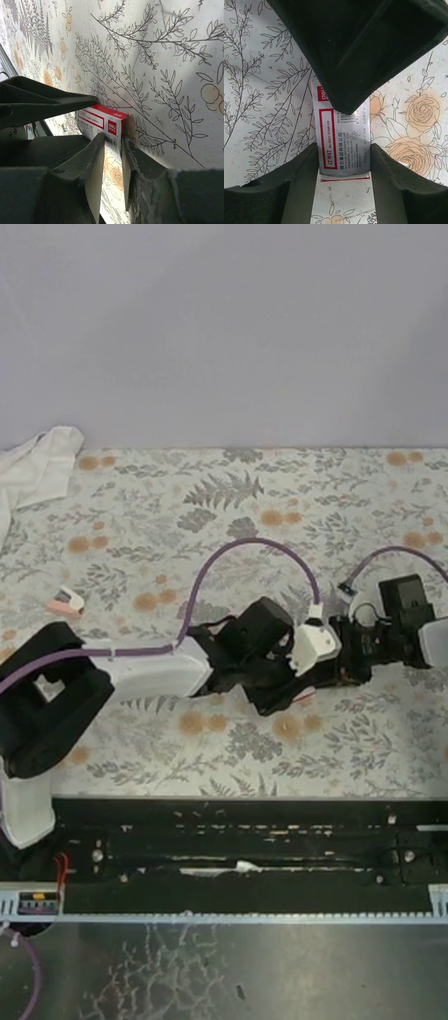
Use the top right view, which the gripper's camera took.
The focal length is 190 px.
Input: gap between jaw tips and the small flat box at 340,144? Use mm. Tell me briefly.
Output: 17 millimetres in a straight line.
